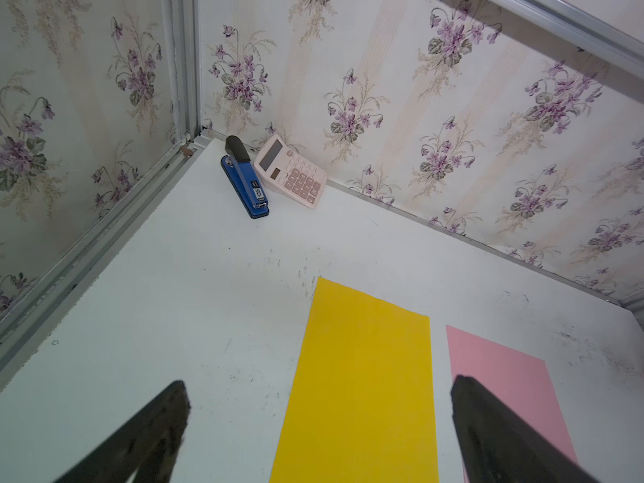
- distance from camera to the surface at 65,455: 26.3 centimetres
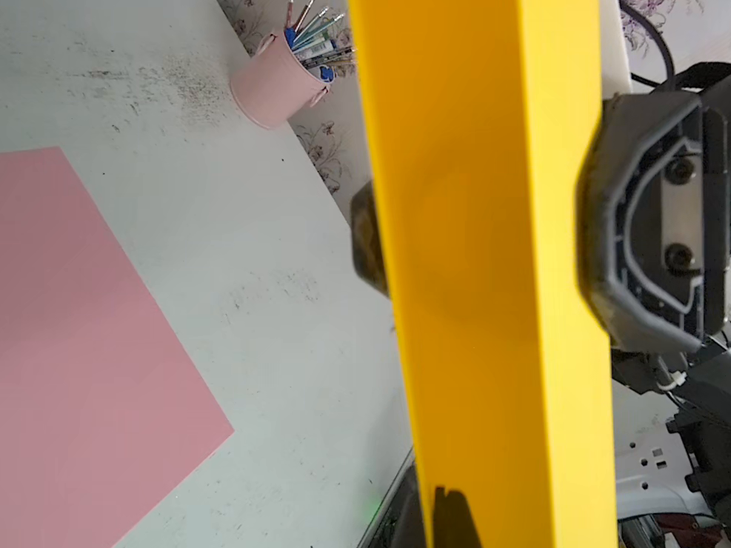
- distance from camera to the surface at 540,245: 7.8 centimetres
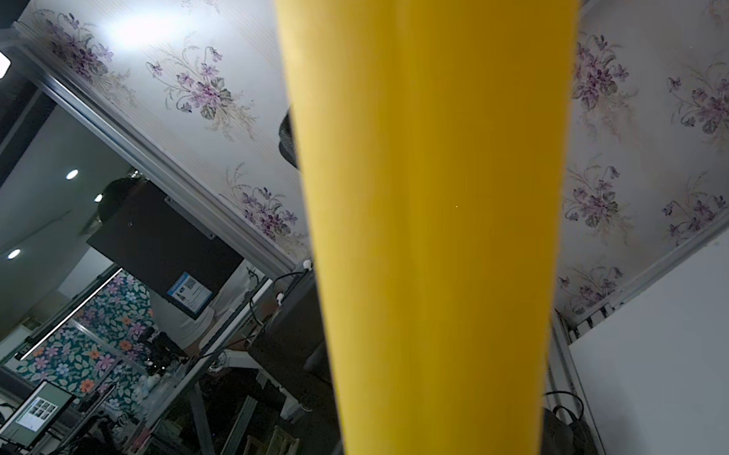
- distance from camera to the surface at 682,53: 57.4 centimetres
